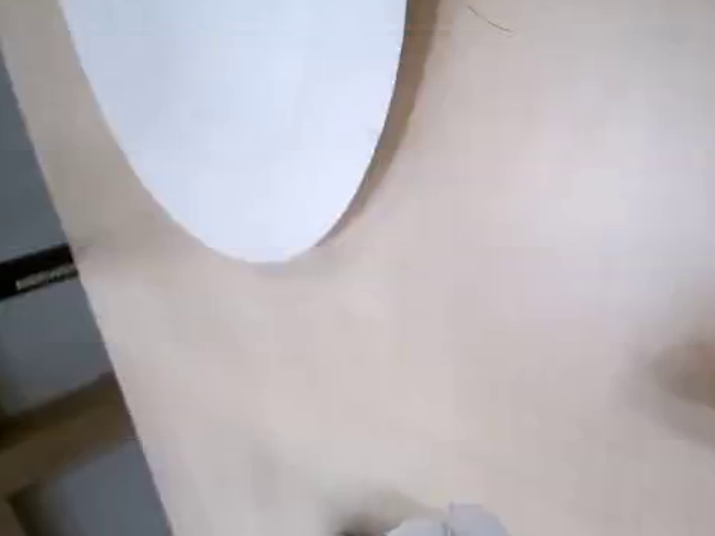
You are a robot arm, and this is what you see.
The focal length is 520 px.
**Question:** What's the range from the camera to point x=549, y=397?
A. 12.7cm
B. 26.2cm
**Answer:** A

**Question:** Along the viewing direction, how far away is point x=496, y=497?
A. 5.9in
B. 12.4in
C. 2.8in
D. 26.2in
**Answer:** A

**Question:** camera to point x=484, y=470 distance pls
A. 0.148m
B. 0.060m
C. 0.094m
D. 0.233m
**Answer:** A

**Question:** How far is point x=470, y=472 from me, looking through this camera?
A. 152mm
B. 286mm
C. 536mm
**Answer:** A

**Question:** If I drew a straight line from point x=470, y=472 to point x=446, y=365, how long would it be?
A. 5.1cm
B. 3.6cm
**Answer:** B

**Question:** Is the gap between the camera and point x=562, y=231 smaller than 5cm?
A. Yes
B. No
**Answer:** B

